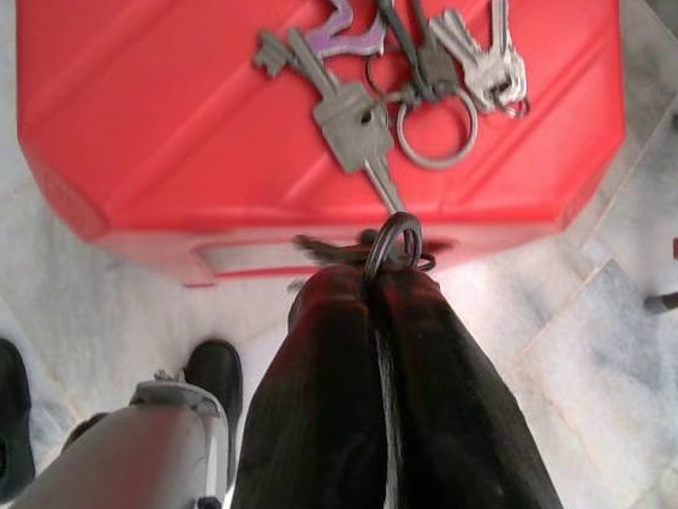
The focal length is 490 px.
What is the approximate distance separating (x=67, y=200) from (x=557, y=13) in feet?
0.76

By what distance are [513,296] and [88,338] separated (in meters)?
0.56

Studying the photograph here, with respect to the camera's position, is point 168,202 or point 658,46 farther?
point 658,46

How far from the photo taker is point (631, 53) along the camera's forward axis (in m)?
0.70

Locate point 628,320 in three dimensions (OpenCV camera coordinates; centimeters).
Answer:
(41.4, 9.5, 69.3)

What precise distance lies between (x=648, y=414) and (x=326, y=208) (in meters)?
0.71

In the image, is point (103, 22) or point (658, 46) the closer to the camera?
point (103, 22)

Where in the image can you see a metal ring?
[397,240]

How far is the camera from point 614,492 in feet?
2.26

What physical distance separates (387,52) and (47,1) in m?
0.14

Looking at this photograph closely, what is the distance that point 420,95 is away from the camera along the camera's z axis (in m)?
0.20

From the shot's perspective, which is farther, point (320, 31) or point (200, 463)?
point (200, 463)

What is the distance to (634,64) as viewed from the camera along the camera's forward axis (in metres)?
0.70

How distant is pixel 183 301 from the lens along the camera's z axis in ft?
2.03

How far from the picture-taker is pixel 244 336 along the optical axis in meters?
0.63

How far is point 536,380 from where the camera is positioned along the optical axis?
2.219ft

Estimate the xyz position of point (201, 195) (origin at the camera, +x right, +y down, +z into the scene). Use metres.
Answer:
(-0.057, -0.024, 0.198)

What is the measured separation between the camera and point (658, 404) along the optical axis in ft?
2.29
